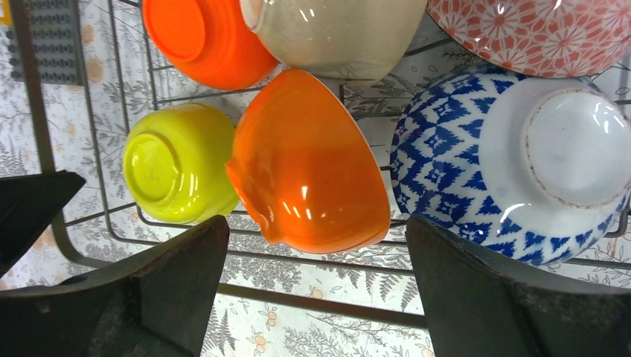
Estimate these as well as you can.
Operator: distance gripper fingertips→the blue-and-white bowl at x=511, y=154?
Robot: 8.6 centimeters
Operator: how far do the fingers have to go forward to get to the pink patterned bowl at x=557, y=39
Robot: 3.9 centimeters
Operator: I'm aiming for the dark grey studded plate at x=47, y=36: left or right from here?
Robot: left
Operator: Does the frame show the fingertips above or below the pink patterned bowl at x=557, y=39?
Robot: below
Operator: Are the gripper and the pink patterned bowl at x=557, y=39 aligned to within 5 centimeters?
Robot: no
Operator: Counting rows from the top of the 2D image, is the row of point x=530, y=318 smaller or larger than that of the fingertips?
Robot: larger
